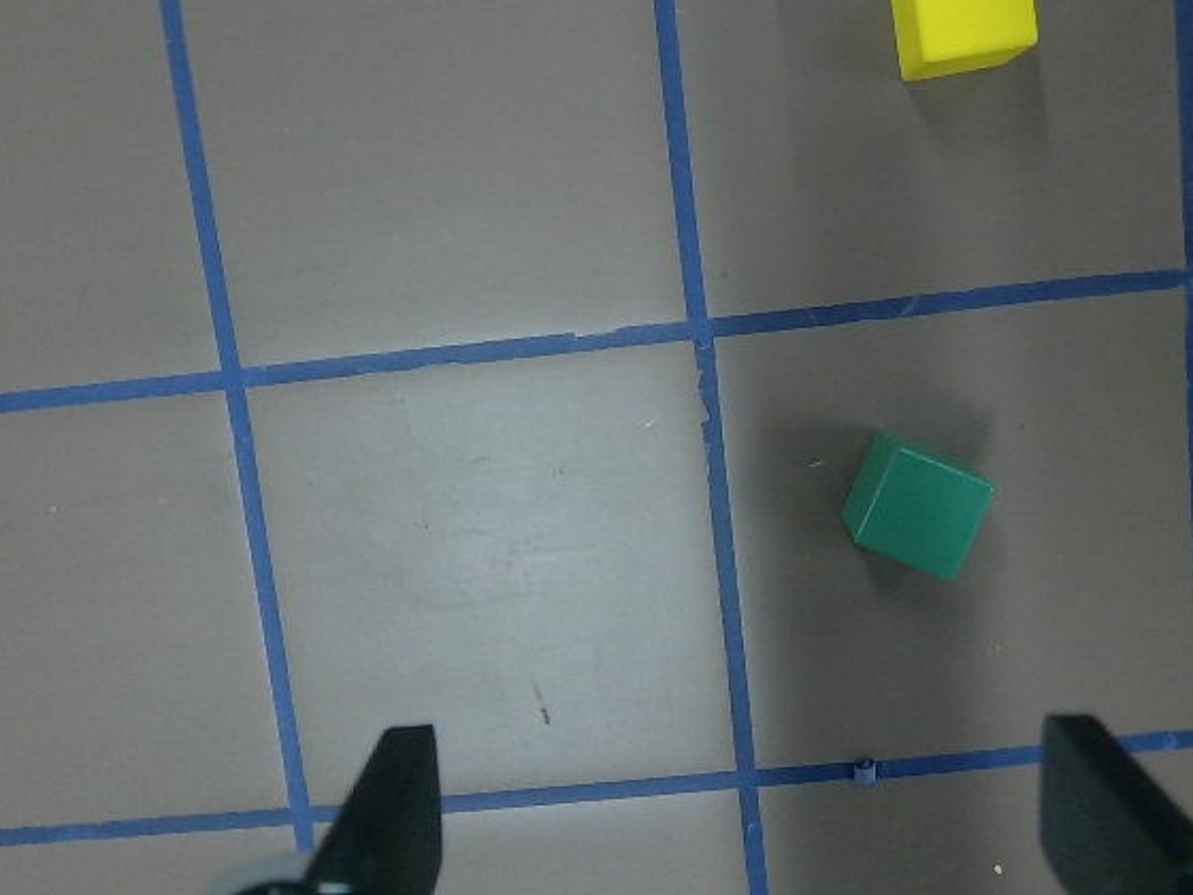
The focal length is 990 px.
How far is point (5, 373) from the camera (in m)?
0.51
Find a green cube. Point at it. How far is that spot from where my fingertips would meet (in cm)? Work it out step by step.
Where the fingertips would meet: pixel (732, 741), depth ≈ 16.0 cm
Green cube: pixel (917, 506), depth ≈ 44.8 cm
Ahead = object depth - fingertip depth = 44.8 - 16.0 = 28.8 cm
Right of the fingertips ≈ 10.6 cm
Down from the fingertips ≈ -0.4 cm
Straight-line distance = √(ahead² + right² + down²) = √(28.8² + 10.6² + (-0.4)²) = 30.7 cm
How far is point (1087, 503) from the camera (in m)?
0.50
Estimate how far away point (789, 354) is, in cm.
49.3
